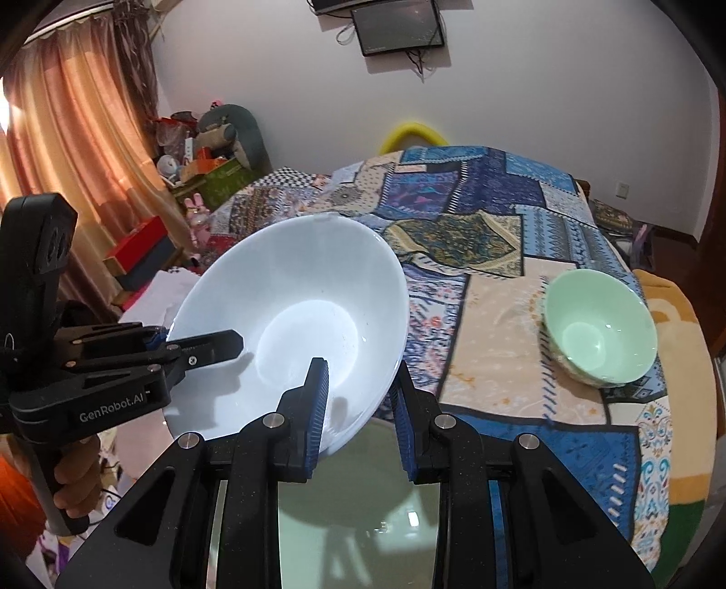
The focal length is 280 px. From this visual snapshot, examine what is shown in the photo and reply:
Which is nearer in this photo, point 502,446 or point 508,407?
point 502,446

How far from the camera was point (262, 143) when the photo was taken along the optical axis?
1.38 m

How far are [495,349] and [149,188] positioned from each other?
1.82m

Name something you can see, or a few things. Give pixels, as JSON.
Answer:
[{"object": "small green bowl", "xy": [599, 326]}]

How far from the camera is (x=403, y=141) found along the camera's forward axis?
124.0 centimetres

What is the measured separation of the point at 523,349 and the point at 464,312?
77 mm

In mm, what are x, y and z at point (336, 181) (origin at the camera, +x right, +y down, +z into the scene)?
(-55, -355, 783)

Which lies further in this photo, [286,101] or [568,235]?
[286,101]

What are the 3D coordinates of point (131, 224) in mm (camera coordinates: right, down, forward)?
(-1323, -456, 1222)

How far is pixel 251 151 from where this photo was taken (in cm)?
135.5

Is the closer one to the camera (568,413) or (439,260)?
(568,413)

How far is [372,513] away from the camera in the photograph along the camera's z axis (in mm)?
159

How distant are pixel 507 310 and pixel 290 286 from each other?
0.23 m

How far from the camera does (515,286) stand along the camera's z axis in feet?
0.95

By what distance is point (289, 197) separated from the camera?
0.87 metres

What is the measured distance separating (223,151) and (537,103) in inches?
67.34

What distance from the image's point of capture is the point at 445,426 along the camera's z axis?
7.4cm

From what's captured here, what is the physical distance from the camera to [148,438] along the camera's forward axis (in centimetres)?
24.7
